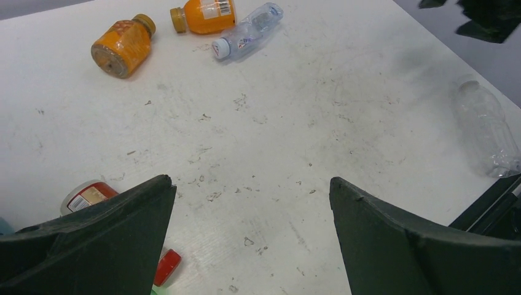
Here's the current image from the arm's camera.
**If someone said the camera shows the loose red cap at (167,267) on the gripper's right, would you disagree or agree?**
Disagree.

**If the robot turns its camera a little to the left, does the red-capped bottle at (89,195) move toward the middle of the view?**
Yes.

